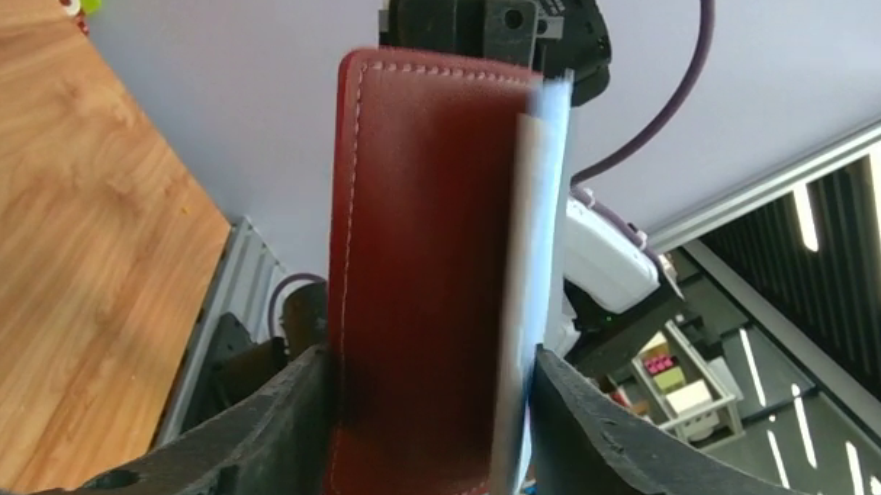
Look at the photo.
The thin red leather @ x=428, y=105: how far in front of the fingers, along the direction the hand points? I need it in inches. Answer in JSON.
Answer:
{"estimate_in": 1.1}
